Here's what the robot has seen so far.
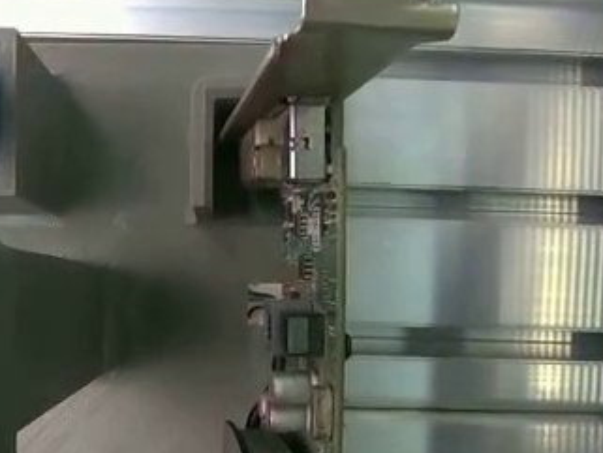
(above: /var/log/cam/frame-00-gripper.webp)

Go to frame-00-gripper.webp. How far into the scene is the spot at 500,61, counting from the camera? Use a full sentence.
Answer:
The spot at 500,61 lies at roughly 0.224 metres from the camera.
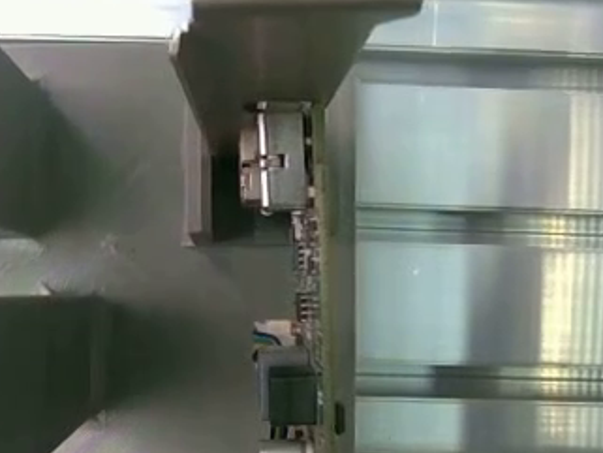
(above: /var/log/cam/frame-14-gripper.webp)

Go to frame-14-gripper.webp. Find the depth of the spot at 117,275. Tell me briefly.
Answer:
The spot at 117,275 is at a depth of 0.179 metres.
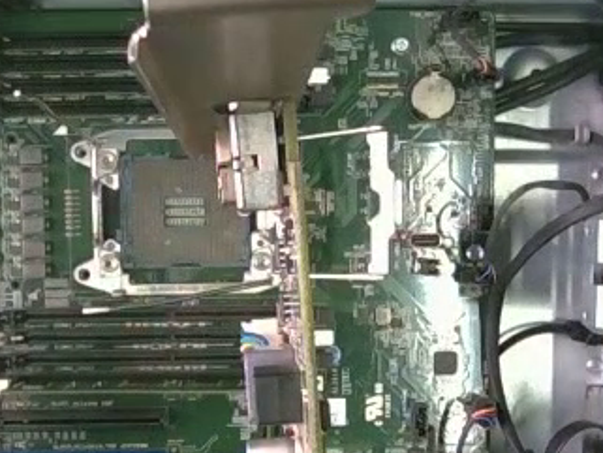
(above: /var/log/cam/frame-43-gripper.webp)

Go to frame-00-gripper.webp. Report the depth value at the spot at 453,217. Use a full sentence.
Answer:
The distance from the camera to the spot at 453,217 is 0.219 metres.
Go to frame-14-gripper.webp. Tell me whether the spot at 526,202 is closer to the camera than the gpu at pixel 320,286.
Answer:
no
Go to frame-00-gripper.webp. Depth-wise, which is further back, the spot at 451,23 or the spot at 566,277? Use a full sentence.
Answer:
Comparing how far the spot at 451,23 and the spot at 566,277 are from the camera, the farther is the spot at 566,277.
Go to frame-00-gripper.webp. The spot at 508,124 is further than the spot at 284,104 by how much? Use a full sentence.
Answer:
The camera's distance to the spot at 508,124 is greater than its distance to the spot at 284,104 by 0.092 metres.
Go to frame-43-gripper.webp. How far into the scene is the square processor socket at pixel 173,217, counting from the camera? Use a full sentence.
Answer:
The estimated depth of the square processor socket at pixel 173,217 from the camera is 0.337 metres.
